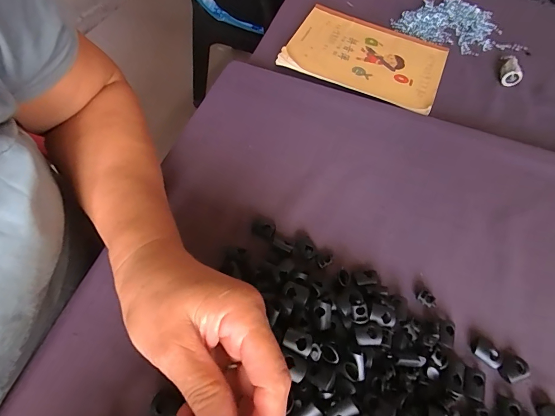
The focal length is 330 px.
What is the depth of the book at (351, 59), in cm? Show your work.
Endpoints: (294, 33), (440, 83)
Actual span ≈ 21.5 cm
Span in pixels = √((440 - 294)² + (83 - 33)²) = 154 px
Depth = focal length · actual span / span in pixels = 330 · 21.5 / 154 = 46.1 cm
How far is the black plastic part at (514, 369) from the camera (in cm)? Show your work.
Endpoints: (498, 369), (529, 369)
Actual span ≈ 2.4 cm
Span in pixels = 529 - 498 = 31 px
Depth = focal length · actual span / span in pixels = 330 · 2.4 / 31 = 25.5 cm
